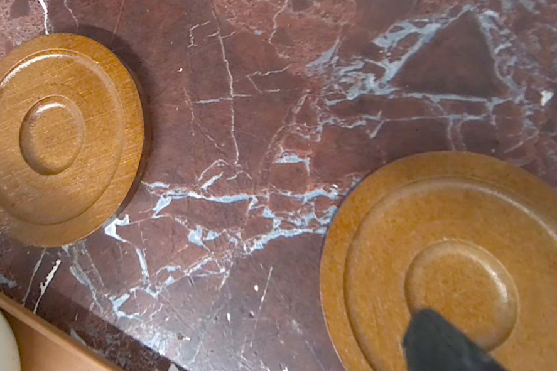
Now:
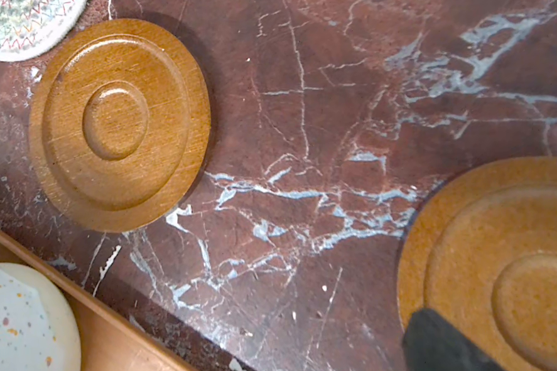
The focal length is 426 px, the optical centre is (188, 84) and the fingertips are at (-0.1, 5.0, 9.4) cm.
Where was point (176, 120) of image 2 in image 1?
[111, 131]
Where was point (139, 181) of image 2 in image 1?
[76, 194]
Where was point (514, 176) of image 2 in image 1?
[420, 170]
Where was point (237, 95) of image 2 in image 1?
[170, 105]
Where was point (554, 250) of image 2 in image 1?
[457, 237]
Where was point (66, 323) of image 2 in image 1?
[3, 342]
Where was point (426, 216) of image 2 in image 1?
[344, 212]
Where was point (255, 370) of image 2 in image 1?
out of view
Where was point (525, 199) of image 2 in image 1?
[431, 191]
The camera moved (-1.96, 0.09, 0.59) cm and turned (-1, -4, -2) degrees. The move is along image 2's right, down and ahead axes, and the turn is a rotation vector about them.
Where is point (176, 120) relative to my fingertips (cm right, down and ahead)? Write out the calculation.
In image 1: (111, 131)
Lens distortion: small
Corrected for the turn = (111, 131) rotated by (1, 4, 2) degrees = (140, 121)
Parallax in x = 140 - 176 = -36 px
Pixels from centre = 140 - 188 = -48 px
Depth = (focal length · move right - pixels from centre · move ahead) / parallax = (426 · (-1.96) - (-48) · 0.59) / (-36) = (-834.96 - (-28.32)) / (-36) = -806.64 / (-36) = 22.4 cm
Right of the camera = (x - centre x) · depth / focal length = (176 - 188) · 22.4 / 426 = -0.6 cm
Down from the camera = (y - centre y) · depth / focal length = (120 - 84) · 22.4 / 426 = 1.9 cm
Offset = (right, down, depth) - fingertips = (-0.6, 1.9, 22.4) - (-0.1, 5.0, 9.4) = (-0.5, -3.1, 13.0) cm
If I closed now, would that point be between the fingertips? no
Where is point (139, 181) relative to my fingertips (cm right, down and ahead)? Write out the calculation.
In image 1: (76, 194)
Lens distortion: small
Corrected for the turn = (76, 194) rotated by (1, 4, 2) degrees = (104, 181)
Parallax in x = 104 - 139 = -35 px
Pixels from centre = 104 - 188 = -84 px
Depth = (focal length · move right - pixels from centre · move ahead) / parallax = (426 · (-1.96) - (-84) · 0.59) / (-35) = (-834.96 - (-49.56)) / (-35) = -785.4 / (-35) = 22.4 cm
Right of the camera ≈ -2.6 cm
Down from the camera ≈ 4.8 cm
Offset = (right, down, depth) - fingertips = (-2.6, 4.8, 22.4) - (-0.1, 5.0, 9.4) = (-2.5, -0.2, 13.0) cm
If I closed now, would that point be between the fingertips? no
